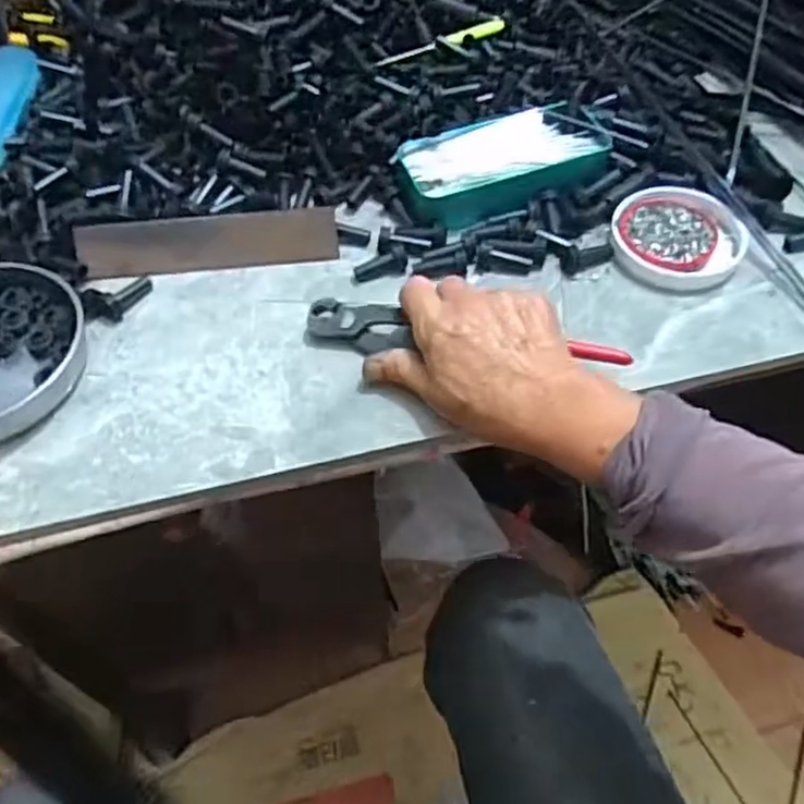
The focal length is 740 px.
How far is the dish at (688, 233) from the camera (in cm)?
51.4
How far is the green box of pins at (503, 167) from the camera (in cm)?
54.5
